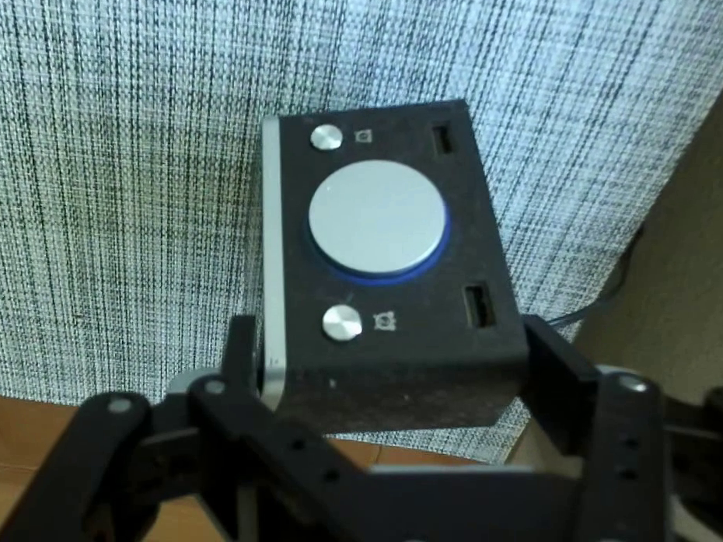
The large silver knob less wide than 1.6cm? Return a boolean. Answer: False
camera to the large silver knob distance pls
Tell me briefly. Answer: Close to 15.6cm.
